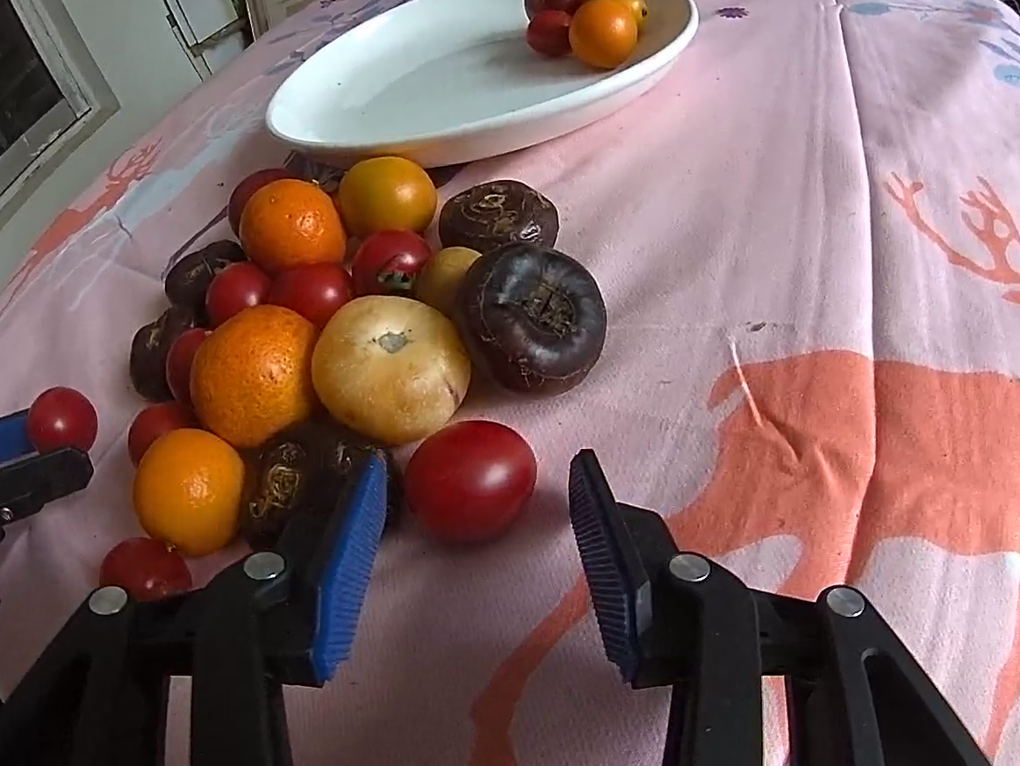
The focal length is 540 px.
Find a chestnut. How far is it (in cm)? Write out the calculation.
Pixel: (531, 314)
Edges: (458, 298), (604, 340)
Apparent size = sqrt((604 - 458)^2 + (340 - 298)^2) = 152 px
Actual size ≈ 4.1 cm
Depth = focal length * actual size / apparent size = 540 * 4.1 / 152 = 14.6 cm
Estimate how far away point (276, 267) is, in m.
0.195
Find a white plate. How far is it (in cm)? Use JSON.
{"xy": [439, 80], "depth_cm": 31.2}
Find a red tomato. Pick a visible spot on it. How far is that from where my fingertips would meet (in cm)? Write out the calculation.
Where the fingertips would meet: pixel (485, 478), depth ≈ 12.9 cm
Red tomato: pixel (468, 480), depth ≈ 11.8 cm
Ahead = object depth - fingertip depth = 11.8 - 12.9 = -1.1 cm
Right of the fingertips ≈ -0.4 cm
Down from the fingertips ≈ -0.3 cm
Total distance = sqrt(ahead^2 + right^2 + down^2) = sqrt((-1.1)^2 + (-0.4)^2 + (-0.3)^2) = 1.2 cm
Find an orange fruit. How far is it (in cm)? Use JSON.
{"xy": [190, 476], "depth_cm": 12.8}
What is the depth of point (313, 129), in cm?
29.2
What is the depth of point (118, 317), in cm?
25.5
